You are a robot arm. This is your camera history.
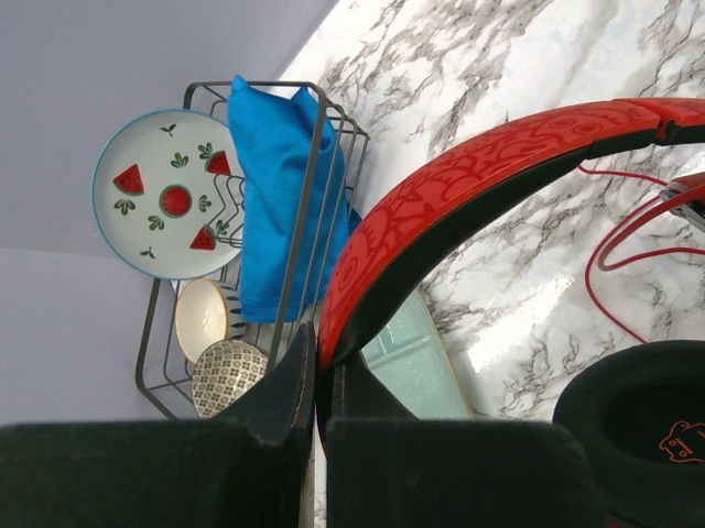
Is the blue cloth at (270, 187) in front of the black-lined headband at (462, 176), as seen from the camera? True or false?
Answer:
false
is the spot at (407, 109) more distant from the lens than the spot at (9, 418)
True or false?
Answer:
true
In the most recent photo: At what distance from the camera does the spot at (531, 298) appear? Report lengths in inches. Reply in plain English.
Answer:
The depth is 16.2 inches.
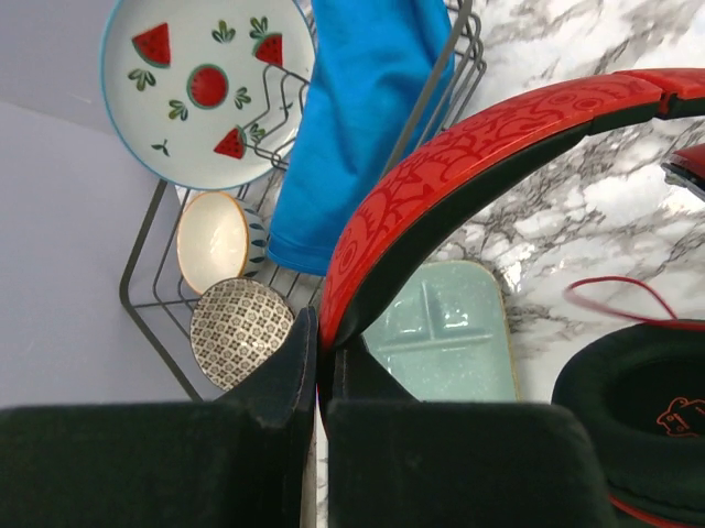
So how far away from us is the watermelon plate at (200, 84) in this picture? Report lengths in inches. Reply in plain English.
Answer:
Estimated at 15.5 inches.
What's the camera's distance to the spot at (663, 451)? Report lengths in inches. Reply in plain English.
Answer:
It's 5.8 inches away.
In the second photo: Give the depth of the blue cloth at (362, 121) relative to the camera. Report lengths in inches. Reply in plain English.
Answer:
Looks like 12.4 inches.
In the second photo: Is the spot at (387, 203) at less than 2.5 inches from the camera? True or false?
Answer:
false
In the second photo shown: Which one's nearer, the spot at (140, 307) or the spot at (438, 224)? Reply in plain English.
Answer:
The spot at (438, 224).
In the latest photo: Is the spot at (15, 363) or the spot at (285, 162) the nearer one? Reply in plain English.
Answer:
Closer: the spot at (15, 363)
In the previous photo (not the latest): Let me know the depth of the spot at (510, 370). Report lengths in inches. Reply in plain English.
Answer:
I'd estimate 16.4 inches.
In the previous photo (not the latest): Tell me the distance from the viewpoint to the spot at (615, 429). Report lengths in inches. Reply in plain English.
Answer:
I'd estimate 6.5 inches.
